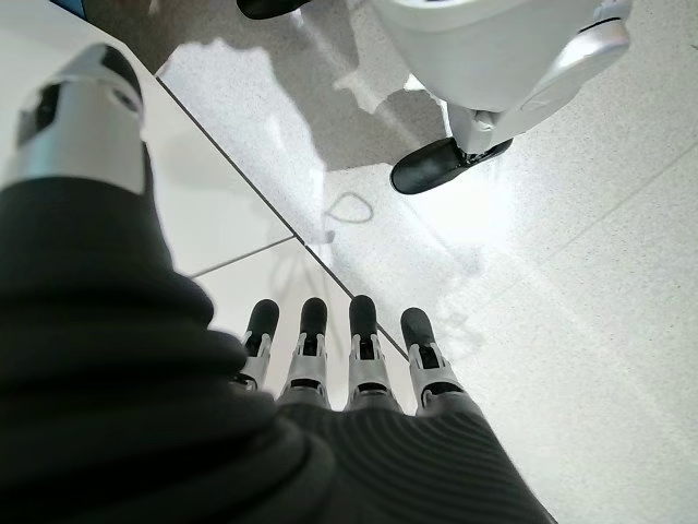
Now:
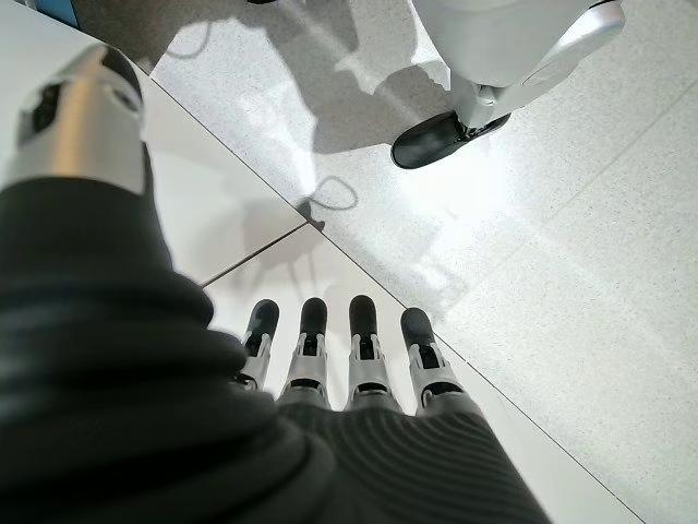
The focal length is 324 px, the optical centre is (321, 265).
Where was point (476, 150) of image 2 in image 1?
[476, 178]
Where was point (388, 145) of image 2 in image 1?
[387, 168]
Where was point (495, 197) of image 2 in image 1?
[491, 231]
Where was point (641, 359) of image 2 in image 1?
[631, 418]
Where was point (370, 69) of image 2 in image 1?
[374, 90]
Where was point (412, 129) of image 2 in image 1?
[412, 154]
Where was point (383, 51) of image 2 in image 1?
[389, 74]
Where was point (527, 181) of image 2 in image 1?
[525, 219]
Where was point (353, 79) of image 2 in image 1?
[356, 97]
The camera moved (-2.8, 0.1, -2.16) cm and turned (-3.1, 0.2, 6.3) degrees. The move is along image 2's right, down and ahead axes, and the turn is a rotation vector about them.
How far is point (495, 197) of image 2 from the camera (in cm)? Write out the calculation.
In image 1: (491, 231)
Lens distortion: small
Without the rotation = (491, 231) rotated by (3.1, -0.2, -6.3) degrees = (485, 195)
Shift in x = 485 - 495 = -10 px
Pixels from centre = 485 - 321 = 164 px
Depth = (focal length * move right - pixels from centre * move ahead) / shift = (324 * (-2.8) - 164 * (-2.16)) / (-10) = (-907.2 - (-354.24)) / (-10) = -552.96 / (-10) = 55.3 cm
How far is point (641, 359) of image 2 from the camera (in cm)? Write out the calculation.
In image 1: (631, 418)
Lens distortion: small
Without the rotation = (631, 418) rotated by (3.1, -0.2, -6.3) degrees = (636, 363)
Shift in x = 636 - 641 = -5 px, too small to triangulate
Estimated depth ~ 57.9 cm
